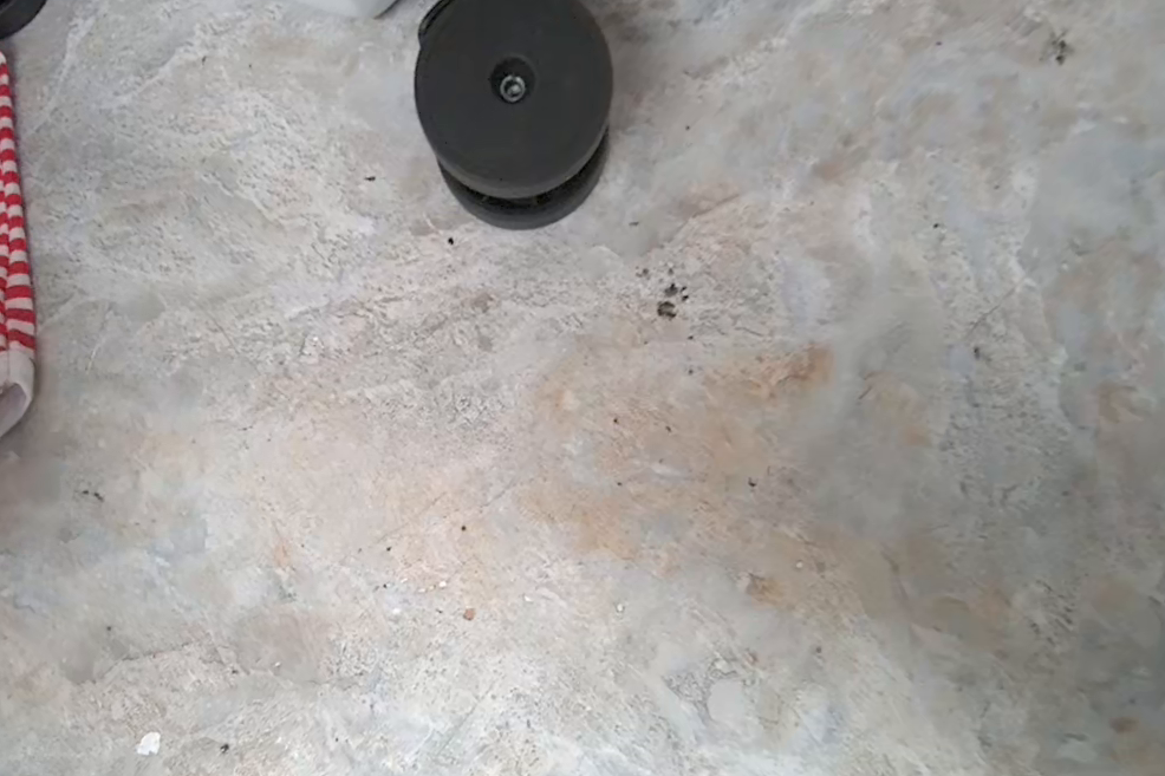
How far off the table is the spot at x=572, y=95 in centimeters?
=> roughly 4.0 centimetres
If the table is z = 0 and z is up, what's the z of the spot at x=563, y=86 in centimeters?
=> roughly 4.1 centimetres
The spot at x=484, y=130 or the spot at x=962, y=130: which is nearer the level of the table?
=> the spot at x=962, y=130
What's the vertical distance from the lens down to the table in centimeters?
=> roughly 24.6 centimetres
